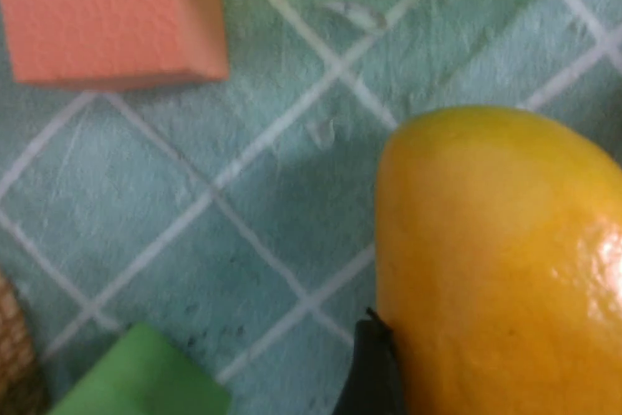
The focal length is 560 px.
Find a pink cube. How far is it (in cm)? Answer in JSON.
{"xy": [113, 38], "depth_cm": 10.9}
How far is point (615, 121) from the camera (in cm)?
13.7
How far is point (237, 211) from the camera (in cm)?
15.0
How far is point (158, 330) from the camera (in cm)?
15.7
